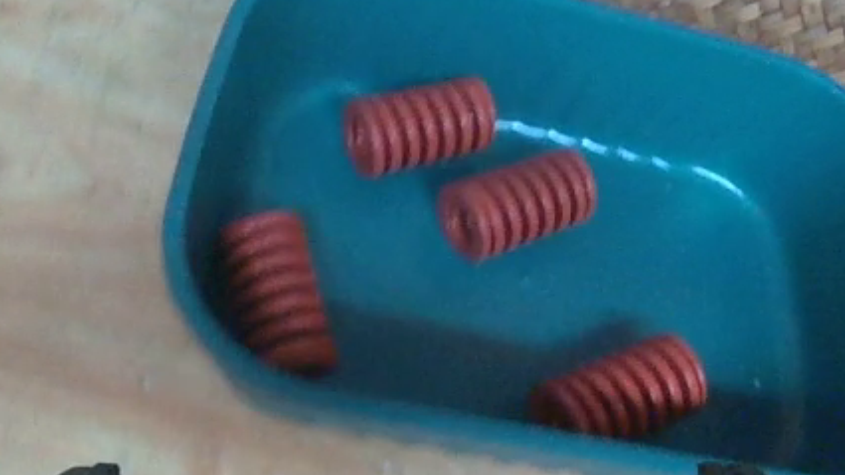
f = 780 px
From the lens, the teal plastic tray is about 325 millimetres away.
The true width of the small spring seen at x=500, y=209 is 28 millimetres.
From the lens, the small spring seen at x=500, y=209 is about 273 millimetres away.
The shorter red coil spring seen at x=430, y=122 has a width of 29 millimetres.
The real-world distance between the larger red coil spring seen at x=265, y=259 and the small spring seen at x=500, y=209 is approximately 84 millimetres.
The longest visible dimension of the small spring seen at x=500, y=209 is 59 millimetres.
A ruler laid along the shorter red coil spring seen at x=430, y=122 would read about 58 millimetres.
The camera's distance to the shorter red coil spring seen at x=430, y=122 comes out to 284 millimetres.
